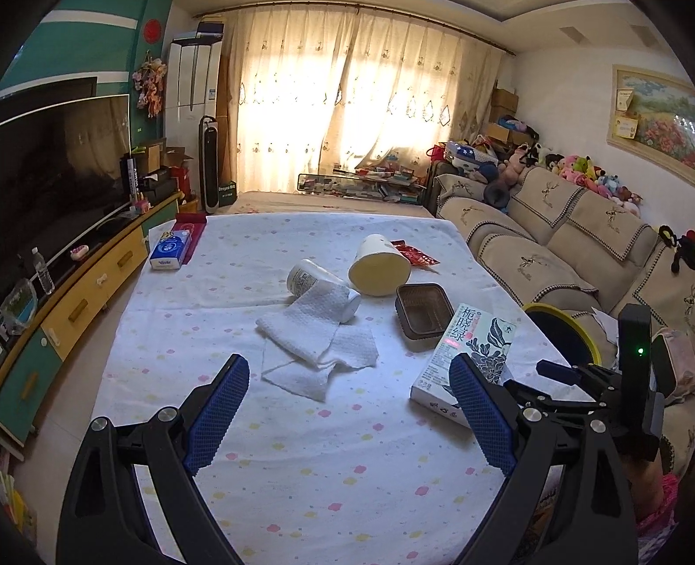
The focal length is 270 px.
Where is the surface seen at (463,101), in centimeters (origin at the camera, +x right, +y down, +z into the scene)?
(132.0, -205.6, 234.8)

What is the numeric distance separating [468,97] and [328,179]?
1915mm

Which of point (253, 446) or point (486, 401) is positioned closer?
point (486, 401)

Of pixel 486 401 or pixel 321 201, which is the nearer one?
pixel 486 401

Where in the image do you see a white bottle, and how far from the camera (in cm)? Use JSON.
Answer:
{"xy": [320, 281], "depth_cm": 30.8}

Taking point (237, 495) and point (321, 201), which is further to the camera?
point (321, 201)

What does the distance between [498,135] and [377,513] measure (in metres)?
3.063

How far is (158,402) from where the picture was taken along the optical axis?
19.4cm

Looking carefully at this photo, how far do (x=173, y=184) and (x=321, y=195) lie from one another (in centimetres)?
144.4

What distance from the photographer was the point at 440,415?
23.0cm

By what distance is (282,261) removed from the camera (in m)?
0.424

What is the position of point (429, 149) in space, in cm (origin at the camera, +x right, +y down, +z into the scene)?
(90.4, -146.7, 263.6)

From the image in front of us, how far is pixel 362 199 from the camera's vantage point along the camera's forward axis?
2582 mm

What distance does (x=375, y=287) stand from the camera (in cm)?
36.9

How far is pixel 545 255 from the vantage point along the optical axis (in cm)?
126.8

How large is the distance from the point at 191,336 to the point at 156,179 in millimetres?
2007

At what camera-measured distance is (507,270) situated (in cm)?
128.7

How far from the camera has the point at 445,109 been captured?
2442mm
